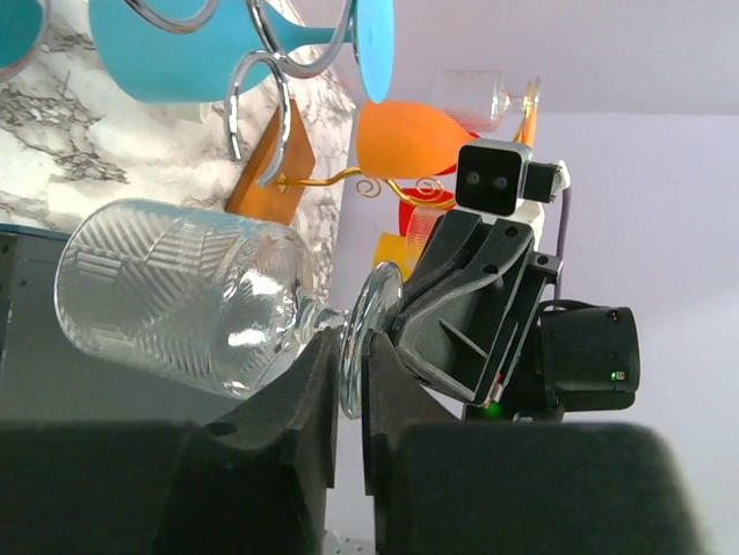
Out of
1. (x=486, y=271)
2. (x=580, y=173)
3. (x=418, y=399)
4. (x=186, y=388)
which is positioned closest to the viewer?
(x=418, y=399)

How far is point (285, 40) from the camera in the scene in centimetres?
27.3

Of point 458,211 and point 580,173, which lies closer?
point 458,211

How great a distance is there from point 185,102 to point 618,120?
82.7 centimetres

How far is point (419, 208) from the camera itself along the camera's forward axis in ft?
1.714

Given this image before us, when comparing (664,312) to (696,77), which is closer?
(696,77)

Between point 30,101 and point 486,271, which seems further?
point 30,101

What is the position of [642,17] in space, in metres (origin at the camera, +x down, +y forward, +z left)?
(-0.349, 0.606, -0.367)

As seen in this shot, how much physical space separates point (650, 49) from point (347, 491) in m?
0.935

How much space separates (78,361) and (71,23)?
25.0 centimetres

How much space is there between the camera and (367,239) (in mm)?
948

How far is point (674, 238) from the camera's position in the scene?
800mm

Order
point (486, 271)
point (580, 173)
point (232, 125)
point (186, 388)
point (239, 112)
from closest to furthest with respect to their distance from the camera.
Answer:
1. point (232, 125)
2. point (486, 271)
3. point (186, 388)
4. point (239, 112)
5. point (580, 173)

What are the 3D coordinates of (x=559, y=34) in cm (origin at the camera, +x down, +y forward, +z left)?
(-35.5, 66.0, -27.8)

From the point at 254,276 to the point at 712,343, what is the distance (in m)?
0.879

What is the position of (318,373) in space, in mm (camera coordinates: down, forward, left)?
(22, 103, 12)

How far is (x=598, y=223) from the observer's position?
83.9 cm

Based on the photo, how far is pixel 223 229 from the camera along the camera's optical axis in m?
0.170

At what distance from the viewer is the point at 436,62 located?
0.776 meters

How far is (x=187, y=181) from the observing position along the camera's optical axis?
0.482 metres

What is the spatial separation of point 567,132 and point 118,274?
901mm

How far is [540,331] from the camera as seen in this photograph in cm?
30.6

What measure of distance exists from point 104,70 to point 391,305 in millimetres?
348
